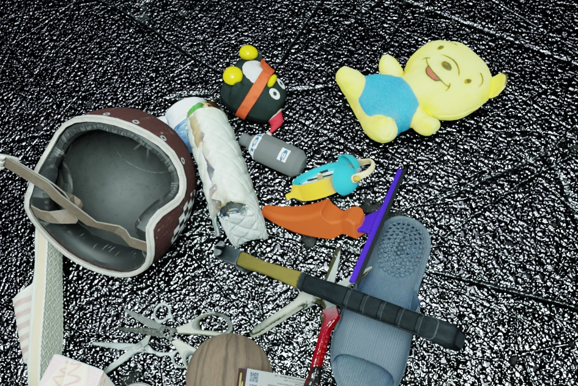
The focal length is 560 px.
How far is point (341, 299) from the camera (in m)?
0.681
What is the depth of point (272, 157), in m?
0.854
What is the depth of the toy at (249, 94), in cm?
89.7
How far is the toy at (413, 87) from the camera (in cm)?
85.1
